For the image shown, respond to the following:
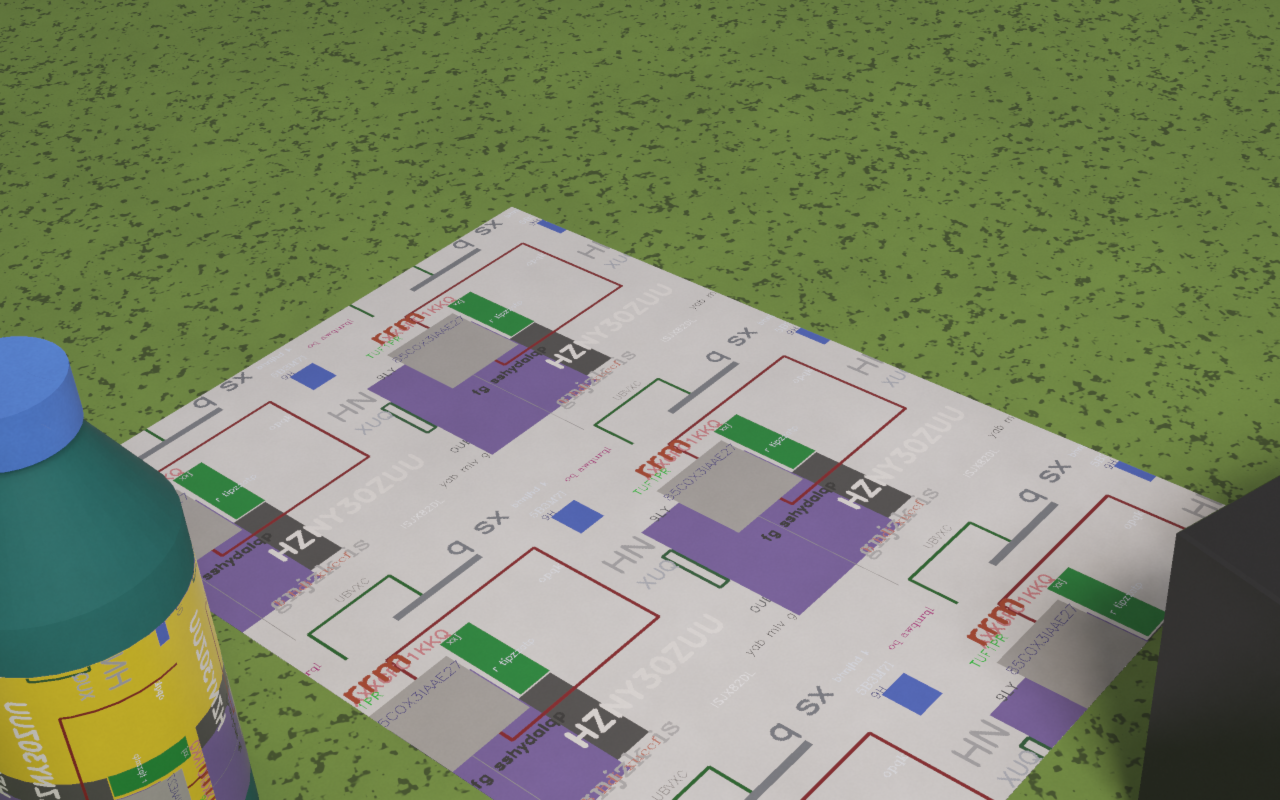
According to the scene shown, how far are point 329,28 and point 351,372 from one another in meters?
0.267

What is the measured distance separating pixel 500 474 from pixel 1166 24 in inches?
15.13

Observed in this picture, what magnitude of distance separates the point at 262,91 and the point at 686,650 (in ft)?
1.258

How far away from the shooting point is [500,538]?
1.814 feet

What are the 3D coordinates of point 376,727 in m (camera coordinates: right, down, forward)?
(-0.069, 0.086, 0.495)

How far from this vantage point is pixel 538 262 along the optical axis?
0.672 m

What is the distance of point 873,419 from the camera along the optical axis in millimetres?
588

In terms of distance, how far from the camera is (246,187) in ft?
2.390

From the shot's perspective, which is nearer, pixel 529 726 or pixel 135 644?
pixel 135 644

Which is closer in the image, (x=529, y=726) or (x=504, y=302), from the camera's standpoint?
(x=529, y=726)

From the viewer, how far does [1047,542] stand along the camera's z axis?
1.763ft

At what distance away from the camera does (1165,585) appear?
0.520 meters

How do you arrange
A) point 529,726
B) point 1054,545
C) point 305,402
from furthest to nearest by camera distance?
1. point 305,402
2. point 1054,545
3. point 529,726

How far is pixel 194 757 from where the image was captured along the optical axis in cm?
43.2

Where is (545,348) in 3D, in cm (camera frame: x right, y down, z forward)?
(-3.1, -1.7, 62.9)

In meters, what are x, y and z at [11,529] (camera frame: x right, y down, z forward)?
(-0.129, 0.026, 0.388)

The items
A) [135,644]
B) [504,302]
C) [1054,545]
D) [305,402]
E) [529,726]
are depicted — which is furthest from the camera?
[504,302]

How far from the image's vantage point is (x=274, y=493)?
22.68 inches

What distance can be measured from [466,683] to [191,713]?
9.7 cm

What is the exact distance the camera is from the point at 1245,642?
39.4 centimetres

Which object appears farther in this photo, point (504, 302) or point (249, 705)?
point (504, 302)

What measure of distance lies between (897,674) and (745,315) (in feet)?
0.572

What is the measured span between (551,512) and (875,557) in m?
0.097
